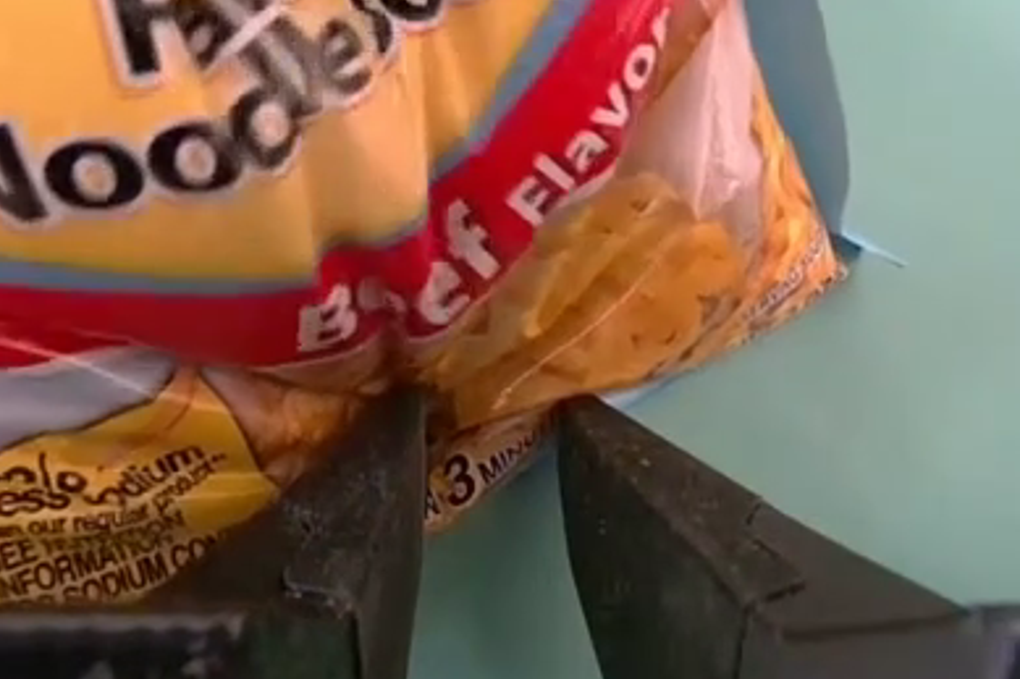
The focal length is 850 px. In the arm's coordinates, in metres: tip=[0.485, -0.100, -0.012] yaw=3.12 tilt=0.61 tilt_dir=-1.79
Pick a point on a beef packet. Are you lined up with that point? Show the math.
Beef packet: at (224, 195)
Spot straight below the gripper: (492, 428)
Offset right in the picture ≈ -0.032 m
Offset up in the picture ≈ 0.016 m
Picture right, in the arm's axes = (cos(yaw), sin(yaw)) = (cos(3.12), sin(3.12)) = (-1.000, 0.022)
Picture up, in the arm's axes = (-sin(yaw), cos(yaw)) = (-0.022, -1.000)
Move = offset right * picture right + offset up * picture up = -0.032 * (-1.000, 0.022) + 0.016 * (-0.022, -1.000) = (0.032, -0.017) m
Target = tip + move = (0.485, -0.100) + (0.032, -0.017) = (0.517, -0.117) m
Distance to move = sqrt(0.032^2 + (-0.017)^2) = 0.036 m
Lined up (within 0.02 m)? 0.036 >= 0.02, so no
